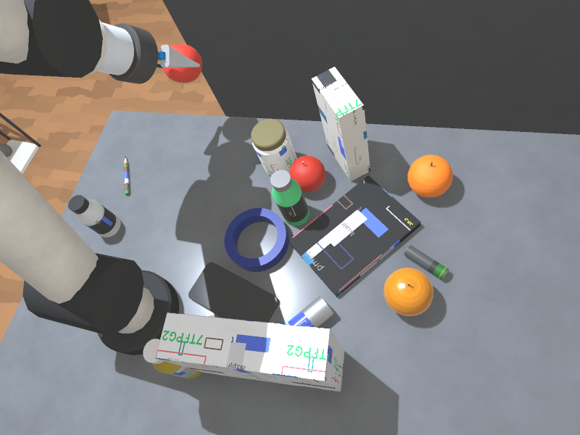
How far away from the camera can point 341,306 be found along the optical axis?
2.120 feet

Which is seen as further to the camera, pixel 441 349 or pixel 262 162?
pixel 262 162

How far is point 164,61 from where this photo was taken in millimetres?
630

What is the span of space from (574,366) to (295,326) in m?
0.367

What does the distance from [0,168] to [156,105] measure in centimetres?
151.5

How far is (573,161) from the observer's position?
2.181ft

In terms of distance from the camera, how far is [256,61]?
1.205 metres

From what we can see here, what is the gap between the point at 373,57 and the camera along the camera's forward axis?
3.587ft

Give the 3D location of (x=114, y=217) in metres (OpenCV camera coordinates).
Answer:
(-0.321, -0.001, 0.786)

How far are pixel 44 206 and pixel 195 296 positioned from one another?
29.4 centimetres

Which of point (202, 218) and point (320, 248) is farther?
point (202, 218)

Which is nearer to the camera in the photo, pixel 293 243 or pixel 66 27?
pixel 66 27

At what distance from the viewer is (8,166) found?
0.418 meters

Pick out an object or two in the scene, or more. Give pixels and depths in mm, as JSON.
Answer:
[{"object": "phone", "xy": [232, 296], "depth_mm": 682}, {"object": "battery", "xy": [426, 262], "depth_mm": 629}, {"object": "bottle", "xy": [94, 216], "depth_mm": 737}]

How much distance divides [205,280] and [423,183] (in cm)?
37.6

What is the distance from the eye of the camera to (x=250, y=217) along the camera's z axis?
723mm

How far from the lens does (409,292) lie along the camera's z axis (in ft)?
1.880

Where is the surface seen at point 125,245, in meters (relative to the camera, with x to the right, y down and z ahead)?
(-0.298, 0.051, 0.779)
